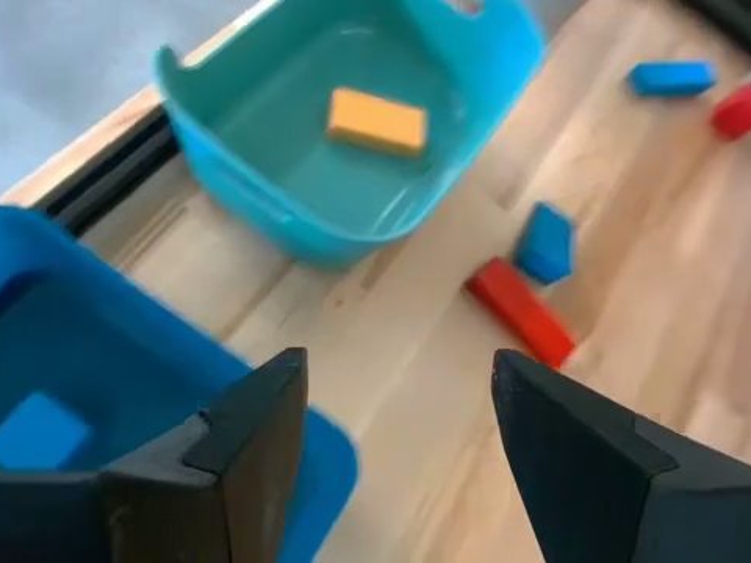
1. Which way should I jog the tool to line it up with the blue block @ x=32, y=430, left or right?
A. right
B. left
B
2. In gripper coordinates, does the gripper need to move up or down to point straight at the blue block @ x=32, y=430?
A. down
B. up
A
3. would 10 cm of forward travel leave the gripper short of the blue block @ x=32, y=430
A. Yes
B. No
B
